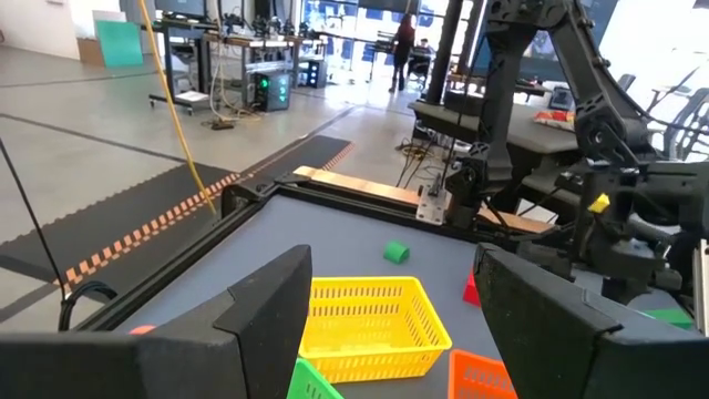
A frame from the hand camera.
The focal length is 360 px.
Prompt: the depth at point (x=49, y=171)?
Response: 2424 millimetres

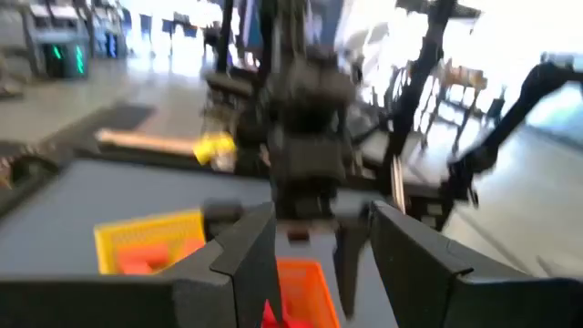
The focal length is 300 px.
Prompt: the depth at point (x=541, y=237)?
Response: 2705 millimetres

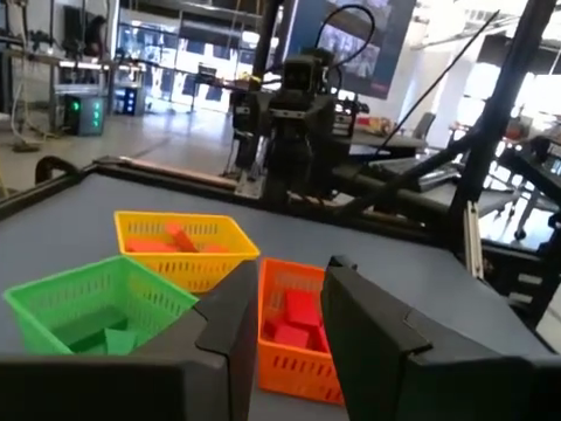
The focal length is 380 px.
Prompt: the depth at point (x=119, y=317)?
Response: 343 millimetres

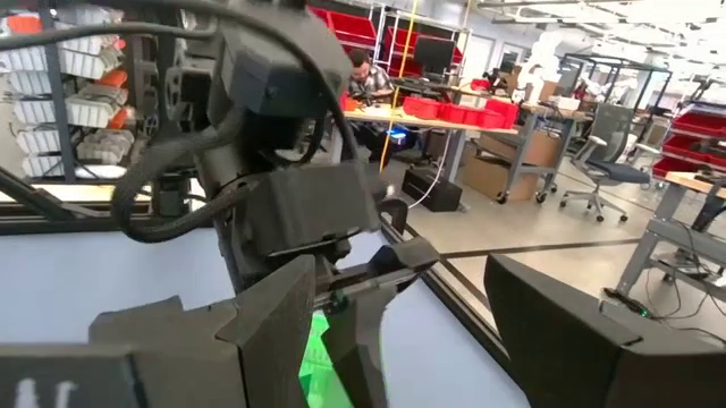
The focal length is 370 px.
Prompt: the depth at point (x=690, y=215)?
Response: 2321 millimetres

